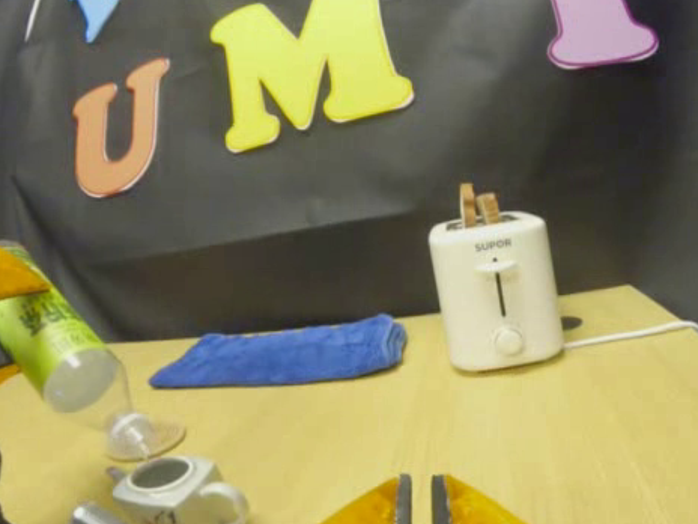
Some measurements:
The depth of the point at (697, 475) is 20.7 cm.
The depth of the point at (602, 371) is 40.9 cm.
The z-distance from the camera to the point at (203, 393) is 58.0 cm.
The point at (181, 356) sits 77.7 cm from the camera.
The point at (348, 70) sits 74.0 cm from the camera.
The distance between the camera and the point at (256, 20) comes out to 80.7 cm.
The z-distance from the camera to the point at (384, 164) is 73.3 cm.
